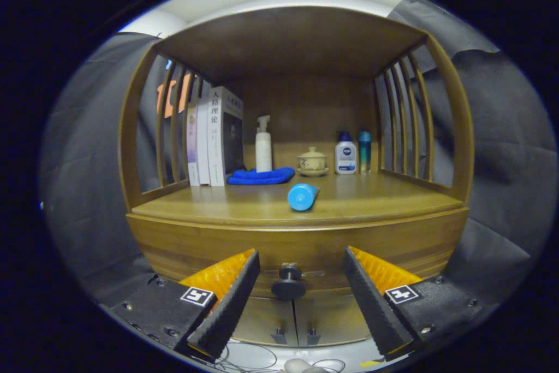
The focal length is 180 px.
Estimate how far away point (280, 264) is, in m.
0.181
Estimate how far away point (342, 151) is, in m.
0.477
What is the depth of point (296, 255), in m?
0.179
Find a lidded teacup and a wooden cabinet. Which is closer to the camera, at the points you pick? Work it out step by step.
Lidded teacup: at (312, 160), depth ≈ 44.3 cm
Wooden cabinet: at (296, 245), depth ≈ 17.6 cm
Comparison: 17.6 < 44.3
Closer to the camera: wooden cabinet
